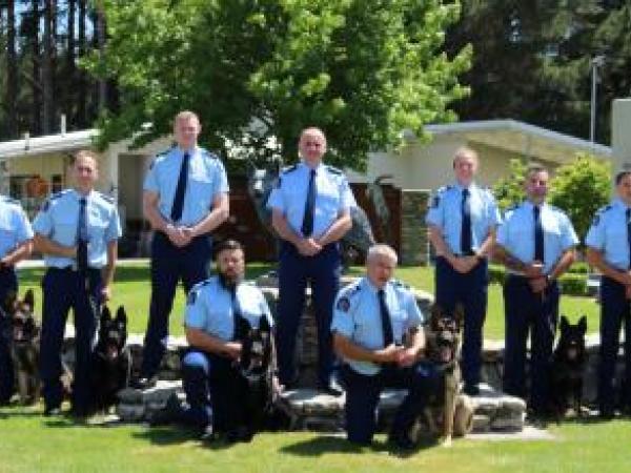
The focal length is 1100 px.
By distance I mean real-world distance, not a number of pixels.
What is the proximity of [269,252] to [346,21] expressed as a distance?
6.21 meters

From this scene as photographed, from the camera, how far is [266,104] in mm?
21953

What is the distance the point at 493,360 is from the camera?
898 cm

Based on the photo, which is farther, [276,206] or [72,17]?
[72,17]

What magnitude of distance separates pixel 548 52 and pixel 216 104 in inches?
944

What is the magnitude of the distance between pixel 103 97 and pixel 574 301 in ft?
77.0

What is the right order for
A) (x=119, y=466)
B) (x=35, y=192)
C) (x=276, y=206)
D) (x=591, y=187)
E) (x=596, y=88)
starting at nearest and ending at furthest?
(x=119, y=466) < (x=276, y=206) < (x=591, y=187) < (x=35, y=192) < (x=596, y=88)

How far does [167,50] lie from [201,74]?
1137mm

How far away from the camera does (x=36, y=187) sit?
2825cm

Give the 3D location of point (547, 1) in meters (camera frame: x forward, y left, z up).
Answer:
(41.09, -8.63, 8.75)

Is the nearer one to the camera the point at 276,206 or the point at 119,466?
the point at 119,466

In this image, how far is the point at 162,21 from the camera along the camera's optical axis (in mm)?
22266

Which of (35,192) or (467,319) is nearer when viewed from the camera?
(467,319)

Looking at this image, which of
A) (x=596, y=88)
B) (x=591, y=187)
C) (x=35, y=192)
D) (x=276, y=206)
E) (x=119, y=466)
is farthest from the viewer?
(x=596, y=88)

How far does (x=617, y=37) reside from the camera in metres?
41.8

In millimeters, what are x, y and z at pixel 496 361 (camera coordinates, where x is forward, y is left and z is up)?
(8977, -1474, -1013)

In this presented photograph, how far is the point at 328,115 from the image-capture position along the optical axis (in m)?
21.3

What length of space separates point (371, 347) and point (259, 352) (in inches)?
29.0

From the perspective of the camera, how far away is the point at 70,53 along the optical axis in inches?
1767

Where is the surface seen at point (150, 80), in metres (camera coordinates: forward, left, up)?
(22.77, 3.39, 3.22)

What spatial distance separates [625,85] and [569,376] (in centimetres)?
3709

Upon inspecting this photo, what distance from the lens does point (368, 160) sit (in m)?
25.9

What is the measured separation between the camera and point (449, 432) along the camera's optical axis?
730 cm
